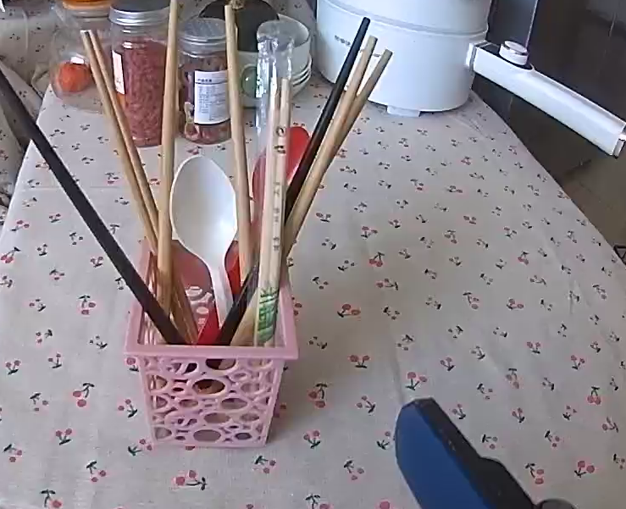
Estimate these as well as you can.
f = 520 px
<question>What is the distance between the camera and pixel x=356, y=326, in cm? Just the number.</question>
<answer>37.3</answer>
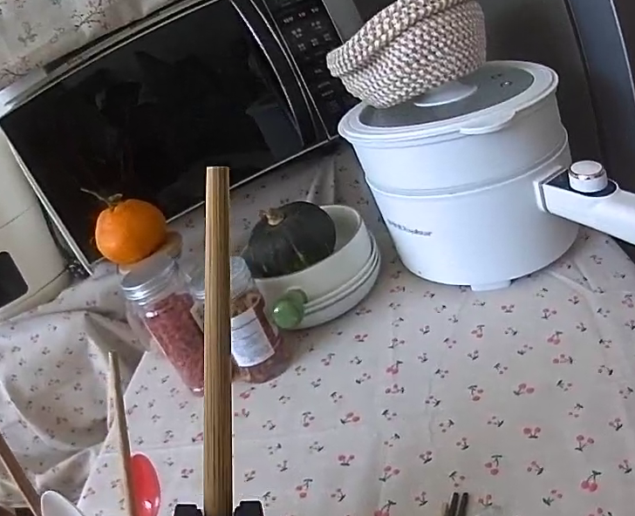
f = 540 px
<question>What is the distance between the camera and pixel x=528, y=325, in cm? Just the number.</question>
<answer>46.2</answer>
